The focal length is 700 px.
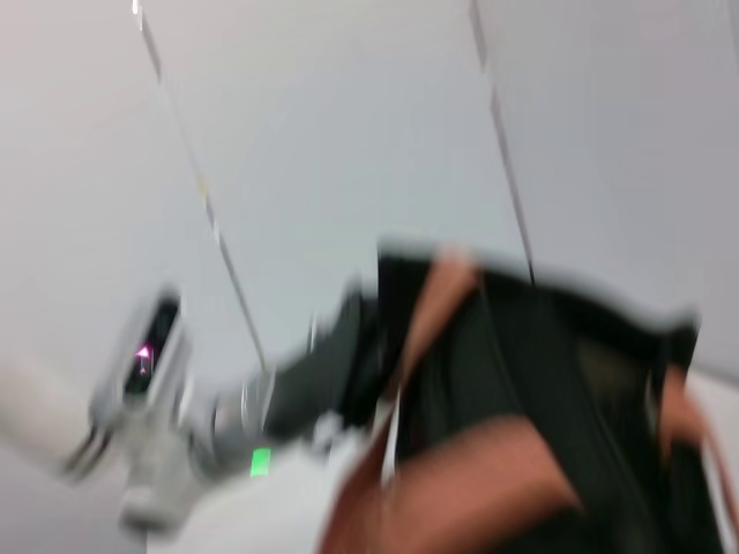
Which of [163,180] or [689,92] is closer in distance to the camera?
[689,92]

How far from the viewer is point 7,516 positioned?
833 millimetres

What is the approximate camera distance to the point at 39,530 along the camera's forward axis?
84.7 centimetres

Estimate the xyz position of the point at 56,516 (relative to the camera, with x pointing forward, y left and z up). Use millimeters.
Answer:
(851, 387, -287)

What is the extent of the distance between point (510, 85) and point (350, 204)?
26.2 centimetres

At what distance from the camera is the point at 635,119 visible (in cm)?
74.8

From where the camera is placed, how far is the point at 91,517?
0.865 m

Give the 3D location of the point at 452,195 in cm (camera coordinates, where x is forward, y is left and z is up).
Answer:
(96.4, -10.3, 11.5)

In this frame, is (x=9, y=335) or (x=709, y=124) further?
(x=9, y=335)

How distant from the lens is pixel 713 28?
0.633m

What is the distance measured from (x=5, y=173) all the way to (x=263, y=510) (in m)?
0.466

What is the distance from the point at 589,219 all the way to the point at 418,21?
33.6cm

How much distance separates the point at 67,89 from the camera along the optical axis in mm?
788

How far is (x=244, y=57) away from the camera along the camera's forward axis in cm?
84.5

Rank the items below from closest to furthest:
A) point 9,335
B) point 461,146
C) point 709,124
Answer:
1. point 709,124
2. point 9,335
3. point 461,146

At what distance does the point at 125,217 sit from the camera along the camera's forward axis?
829mm

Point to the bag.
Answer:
(531,382)

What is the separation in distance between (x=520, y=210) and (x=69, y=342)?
61.2cm
